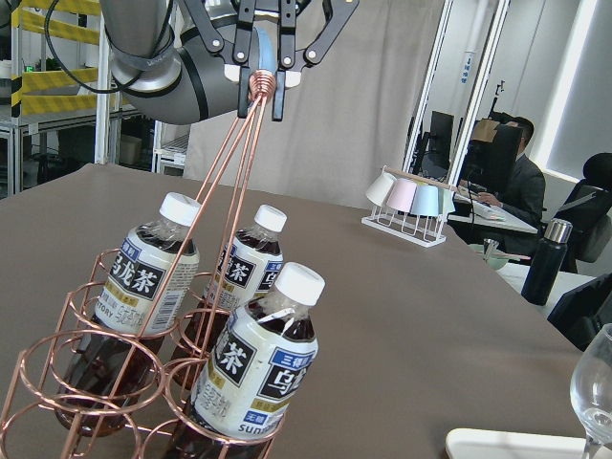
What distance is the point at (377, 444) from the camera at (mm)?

Maybe 492 mm.

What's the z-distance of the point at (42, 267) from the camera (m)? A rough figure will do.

Somewhere near 0.73 m.

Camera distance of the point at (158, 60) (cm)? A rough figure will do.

Around 49 cm.

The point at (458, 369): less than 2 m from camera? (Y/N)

Y.

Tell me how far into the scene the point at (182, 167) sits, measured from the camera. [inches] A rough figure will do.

Close to 84 in.

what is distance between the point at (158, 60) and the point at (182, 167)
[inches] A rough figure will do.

approx 67 in

